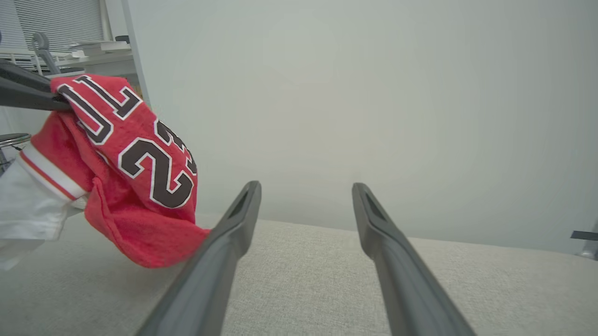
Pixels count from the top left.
Question: The pale wall near (373, 94) from the garment near (136, 177), distance? Give it in inches.
Answer: about 18.5in

Question: How far are the spot at pixel (298, 13) and the spot at pixel (163, 192) from each other? Give it in inches.
Answer: about 18.4in

Question: Depth estimate for the pale wall near (373, 94), please. Give it in inches.
Answer: about 20.1in

Question: How much distance separates the camera from the garment near (136, 177)? Give it in inches.
Answer: about 8.8in

Question: Let me know the depth of the spot at pixel (98, 257). Give it in inches.
Answer: about 13.9in

Question: which of the spot at pixel (163, 192) and the spot at pixel (489, 61) does the camera see from farther away
Answer: the spot at pixel (489, 61)

